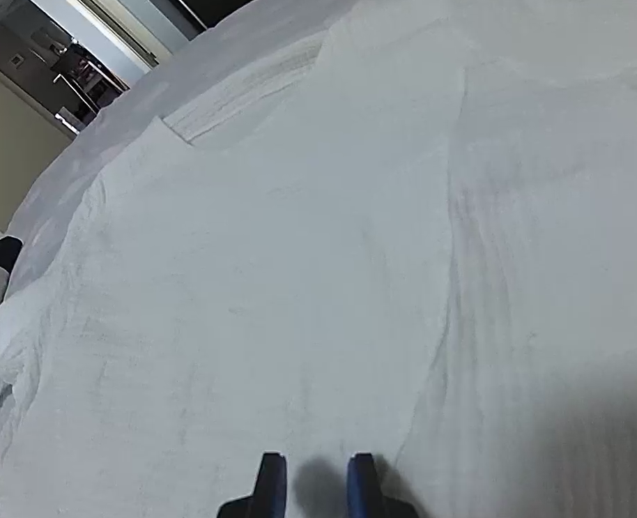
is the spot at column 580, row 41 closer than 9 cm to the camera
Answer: no
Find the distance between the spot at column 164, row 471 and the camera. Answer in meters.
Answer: Roughly 0.158 m from the viewpoint.
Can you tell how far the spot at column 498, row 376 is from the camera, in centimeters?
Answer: 11.4 cm or so.
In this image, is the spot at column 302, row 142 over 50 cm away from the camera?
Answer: no
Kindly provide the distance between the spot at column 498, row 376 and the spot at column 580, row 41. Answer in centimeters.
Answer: 19.9 cm
